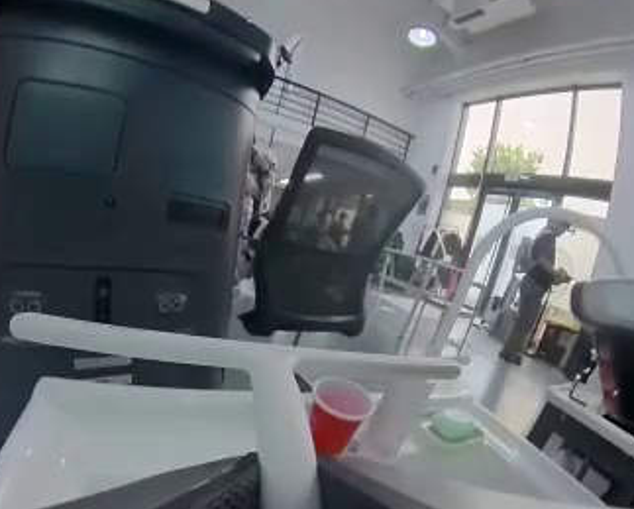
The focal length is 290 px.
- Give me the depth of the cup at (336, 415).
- 0.28 m
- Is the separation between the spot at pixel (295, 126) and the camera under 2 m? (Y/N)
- N
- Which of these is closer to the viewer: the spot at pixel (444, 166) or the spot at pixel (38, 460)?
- the spot at pixel (38, 460)
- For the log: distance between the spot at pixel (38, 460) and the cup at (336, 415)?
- 0.30 m
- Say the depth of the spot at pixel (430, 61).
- 5.89 m
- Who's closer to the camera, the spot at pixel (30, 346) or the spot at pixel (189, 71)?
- the spot at pixel (30, 346)
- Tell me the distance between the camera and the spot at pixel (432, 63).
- 5.86 m
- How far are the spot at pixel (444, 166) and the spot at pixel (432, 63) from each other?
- 2.30 m
